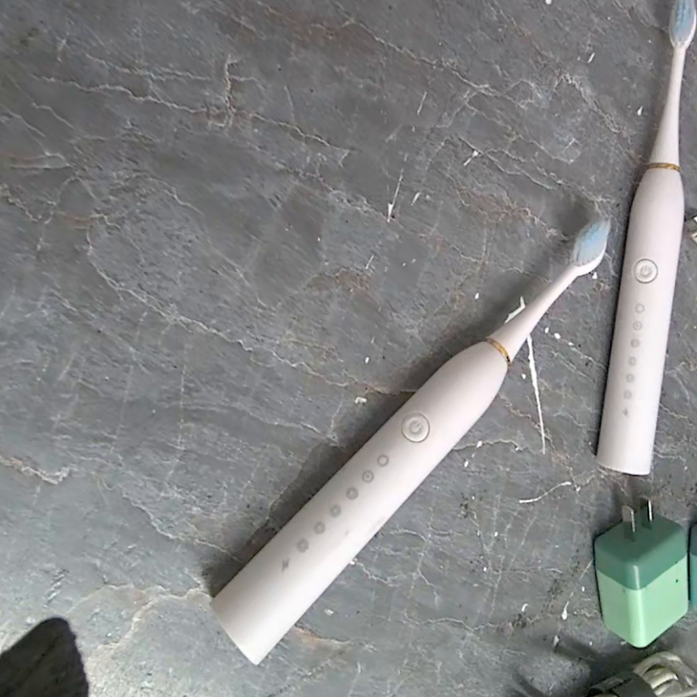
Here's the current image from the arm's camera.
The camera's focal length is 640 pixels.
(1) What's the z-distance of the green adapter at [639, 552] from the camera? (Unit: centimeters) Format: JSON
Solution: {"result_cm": 30.4}
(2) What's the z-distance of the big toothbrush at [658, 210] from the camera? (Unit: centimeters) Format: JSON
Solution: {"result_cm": 30.4}
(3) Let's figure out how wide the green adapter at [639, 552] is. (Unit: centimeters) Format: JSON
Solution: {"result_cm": 4.5}
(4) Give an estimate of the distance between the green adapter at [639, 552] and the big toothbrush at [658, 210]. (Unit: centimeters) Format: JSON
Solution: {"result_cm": 15.2}
